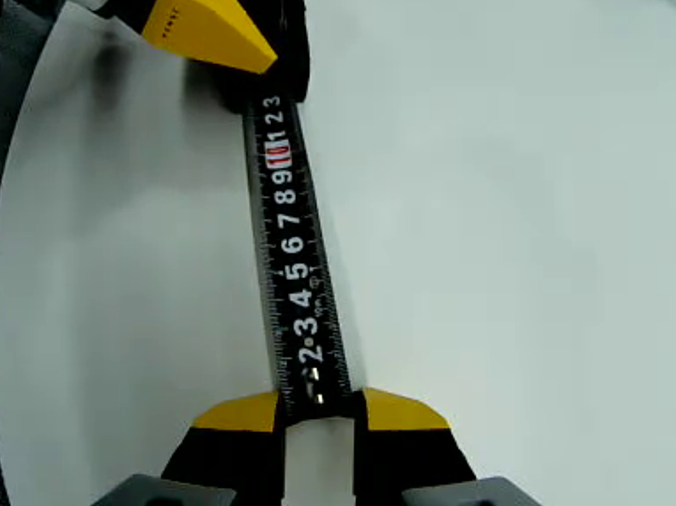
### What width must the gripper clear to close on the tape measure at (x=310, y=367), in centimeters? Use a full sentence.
From the image, the width of the tape measure at (x=310, y=367) is estimated at 2.3 cm.

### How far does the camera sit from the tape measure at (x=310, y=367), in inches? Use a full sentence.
In this image, the depth of the tape measure at (x=310, y=367) is roughly 4.4 in.

